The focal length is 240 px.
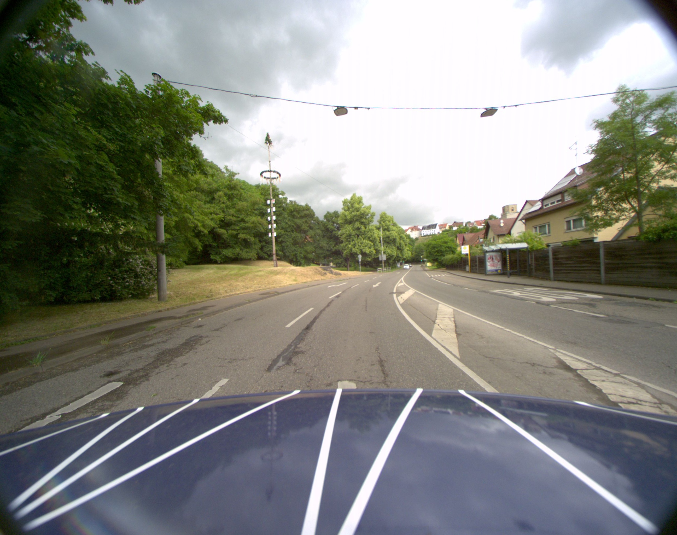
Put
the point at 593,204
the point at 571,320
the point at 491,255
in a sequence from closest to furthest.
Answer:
the point at 571,320
the point at 593,204
the point at 491,255

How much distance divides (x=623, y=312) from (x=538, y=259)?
11.2m

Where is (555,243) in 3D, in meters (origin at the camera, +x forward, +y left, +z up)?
(26.57, -24.06, 2.97)

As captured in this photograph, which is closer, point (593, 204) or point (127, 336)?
point (127, 336)

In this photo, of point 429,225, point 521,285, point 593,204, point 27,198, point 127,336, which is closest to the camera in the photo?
point 27,198

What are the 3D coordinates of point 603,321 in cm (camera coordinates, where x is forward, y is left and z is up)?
(660, -732, -141)

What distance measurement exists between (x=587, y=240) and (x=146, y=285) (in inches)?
1357

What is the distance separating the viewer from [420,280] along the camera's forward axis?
23.2 meters

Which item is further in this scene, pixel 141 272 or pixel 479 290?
pixel 479 290

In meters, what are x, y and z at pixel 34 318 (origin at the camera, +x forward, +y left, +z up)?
(7.70, 9.88, -1.57)

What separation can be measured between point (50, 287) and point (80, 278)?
24.9 inches

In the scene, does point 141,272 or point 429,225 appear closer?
point 141,272

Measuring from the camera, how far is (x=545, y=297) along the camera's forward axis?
1024 cm

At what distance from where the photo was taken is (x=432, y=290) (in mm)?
15077

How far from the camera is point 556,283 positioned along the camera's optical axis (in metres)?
13.9

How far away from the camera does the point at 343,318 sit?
25.5 feet

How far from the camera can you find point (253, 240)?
4163cm

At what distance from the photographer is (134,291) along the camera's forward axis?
1050 centimetres

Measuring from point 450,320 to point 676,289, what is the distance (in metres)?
9.21

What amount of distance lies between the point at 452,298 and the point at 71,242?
13.9 metres

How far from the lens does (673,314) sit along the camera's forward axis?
21.6 ft

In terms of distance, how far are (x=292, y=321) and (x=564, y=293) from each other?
1224 cm

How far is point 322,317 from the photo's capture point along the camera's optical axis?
26.3 feet
